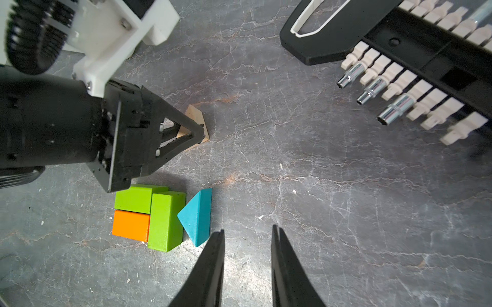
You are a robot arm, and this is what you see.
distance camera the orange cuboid 22.3 cm.
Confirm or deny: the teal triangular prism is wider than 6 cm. No.
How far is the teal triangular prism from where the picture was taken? 19.7 cm.
